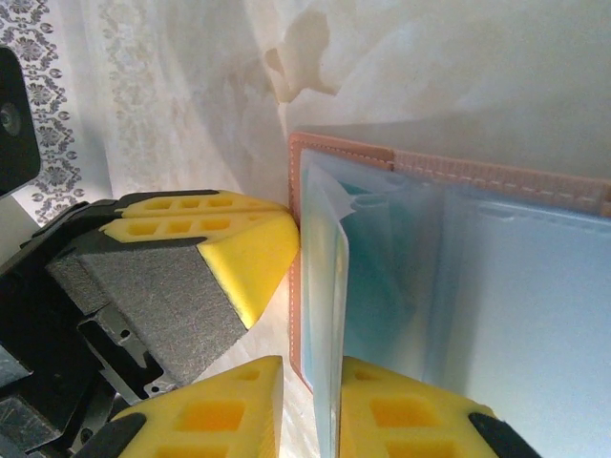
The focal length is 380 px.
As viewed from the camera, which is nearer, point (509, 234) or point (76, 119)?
point (509, 234)

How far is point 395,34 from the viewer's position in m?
0.09

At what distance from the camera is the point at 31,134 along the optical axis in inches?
5.23

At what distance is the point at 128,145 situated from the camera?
0.40 m

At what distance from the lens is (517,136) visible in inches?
2.95

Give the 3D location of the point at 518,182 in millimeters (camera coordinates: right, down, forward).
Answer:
(44, -10, 76)

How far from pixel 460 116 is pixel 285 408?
0.17m

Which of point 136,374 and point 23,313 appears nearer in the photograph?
point 23,313

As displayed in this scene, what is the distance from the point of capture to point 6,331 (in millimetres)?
95

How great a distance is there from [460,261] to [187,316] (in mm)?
83

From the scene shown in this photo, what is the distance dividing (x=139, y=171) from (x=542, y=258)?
15.03 inches

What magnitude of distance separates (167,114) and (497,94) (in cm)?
24.0

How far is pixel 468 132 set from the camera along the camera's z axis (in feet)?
0.27

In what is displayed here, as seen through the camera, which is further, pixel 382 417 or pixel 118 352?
pixel 118 352

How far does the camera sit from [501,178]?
0.08 m

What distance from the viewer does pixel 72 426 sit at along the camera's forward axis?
115 mm

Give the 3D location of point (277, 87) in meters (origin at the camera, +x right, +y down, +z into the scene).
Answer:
(-0.011, -0.056, 0.143)

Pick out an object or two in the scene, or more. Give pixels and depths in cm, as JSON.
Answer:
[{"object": "teal credit card", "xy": [334, 286], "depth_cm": 9.7}, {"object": "salmon-pink card holder", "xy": [458, 170], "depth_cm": 8.7}]
